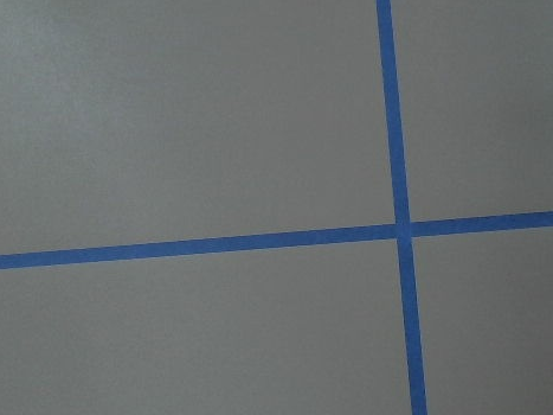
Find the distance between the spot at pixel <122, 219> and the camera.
Approximately 401 mm.
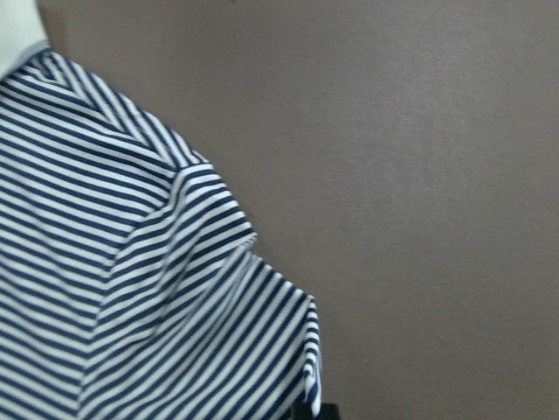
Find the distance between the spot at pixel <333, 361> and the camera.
Approximately 189 mm.
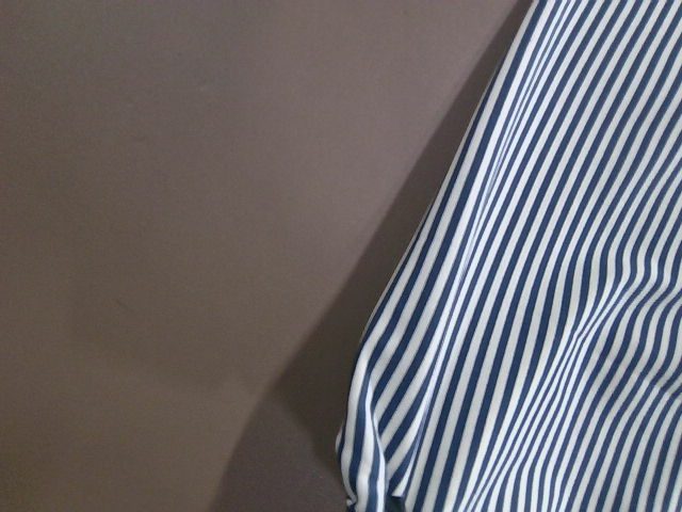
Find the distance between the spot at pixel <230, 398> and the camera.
Approximately 200 mm.
